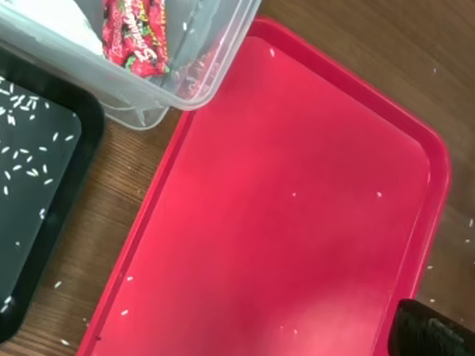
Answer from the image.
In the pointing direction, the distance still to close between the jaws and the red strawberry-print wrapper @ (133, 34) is 29.4 cm.
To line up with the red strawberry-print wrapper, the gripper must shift left.
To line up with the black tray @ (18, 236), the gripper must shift left.
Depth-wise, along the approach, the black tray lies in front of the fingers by 20.7 cm.
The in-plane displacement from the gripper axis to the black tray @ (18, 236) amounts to 11.4 cm to the left and 12.4 cm down.
